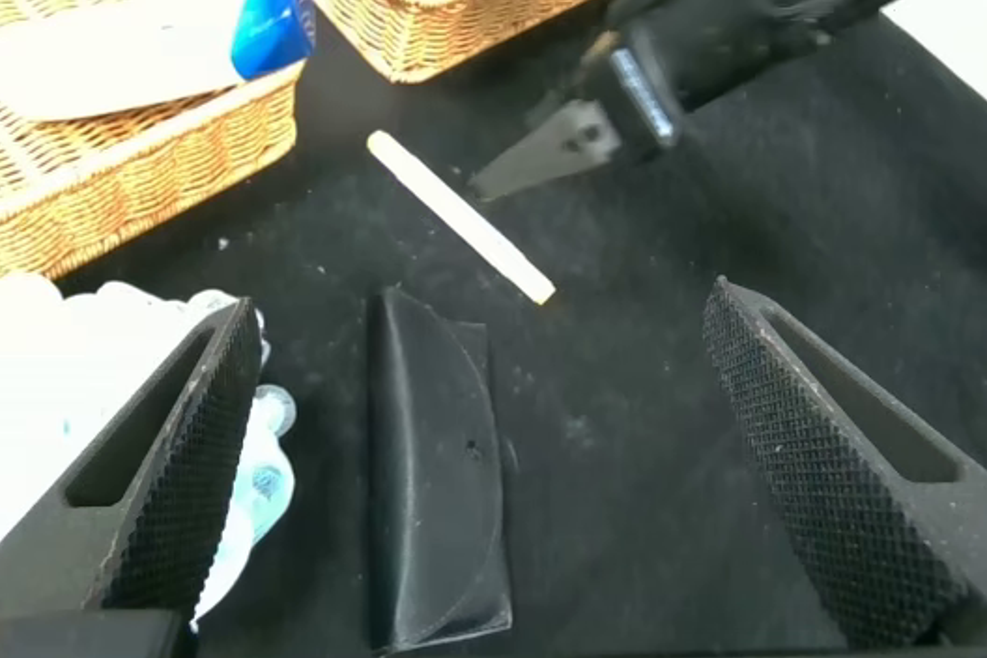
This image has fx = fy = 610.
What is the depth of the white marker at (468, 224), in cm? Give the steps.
Physical size ≈ 15.6 cm
Opposite edges: (371, 135), (549, 297)
Size in pixels = √((549 - 371)² + (297 - 135)²) = 241 px
Depth = focal length · physical size / size in pixels = 610 · 15.6 / 241 = 39.5 cm
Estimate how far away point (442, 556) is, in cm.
26.9
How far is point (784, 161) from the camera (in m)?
0.492
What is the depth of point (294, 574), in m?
0.283
